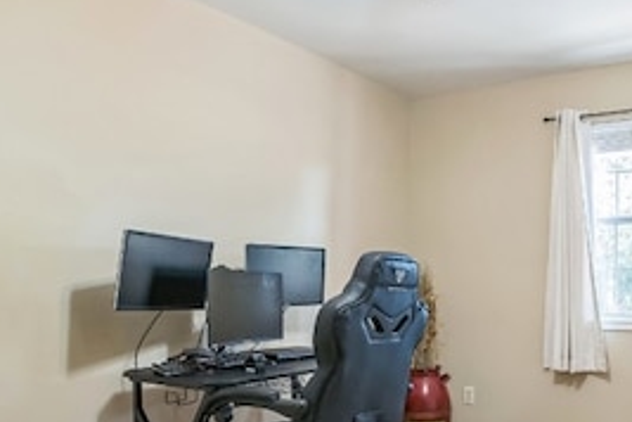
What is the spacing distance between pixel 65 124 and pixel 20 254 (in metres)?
0.55

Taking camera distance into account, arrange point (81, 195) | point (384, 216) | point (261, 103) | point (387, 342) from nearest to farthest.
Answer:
point (387, 342) < point (81, 195) < point (261, 103) < point (384, 216)

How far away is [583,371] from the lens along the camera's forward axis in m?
3.56

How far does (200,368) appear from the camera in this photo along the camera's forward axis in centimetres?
280

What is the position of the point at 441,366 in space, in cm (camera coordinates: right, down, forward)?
(88, 109, 432)

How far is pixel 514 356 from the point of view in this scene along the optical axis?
13.0ft

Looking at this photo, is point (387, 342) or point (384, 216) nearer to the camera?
point (387, 342)

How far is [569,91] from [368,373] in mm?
2485

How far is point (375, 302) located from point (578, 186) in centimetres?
197

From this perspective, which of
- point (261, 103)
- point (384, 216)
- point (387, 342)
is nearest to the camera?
point (387, 342)

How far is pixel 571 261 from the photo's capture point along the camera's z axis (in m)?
3.65

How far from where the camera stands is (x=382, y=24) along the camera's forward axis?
11.4ft

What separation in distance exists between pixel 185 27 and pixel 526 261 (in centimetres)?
234

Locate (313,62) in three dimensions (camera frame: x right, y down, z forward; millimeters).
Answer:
(40, -862, 4002)

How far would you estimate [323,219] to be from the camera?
3.99 m

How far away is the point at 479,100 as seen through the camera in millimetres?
4338

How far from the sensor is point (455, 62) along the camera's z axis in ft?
12.9

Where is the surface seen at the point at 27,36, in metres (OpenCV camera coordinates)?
(-1.02, -0.64, 2.88)

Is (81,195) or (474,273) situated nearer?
(81,195)

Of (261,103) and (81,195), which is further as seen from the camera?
(261,103)

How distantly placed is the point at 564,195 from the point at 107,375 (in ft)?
8.57

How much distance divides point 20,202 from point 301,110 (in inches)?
63.2

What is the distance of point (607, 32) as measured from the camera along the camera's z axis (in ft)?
10.7
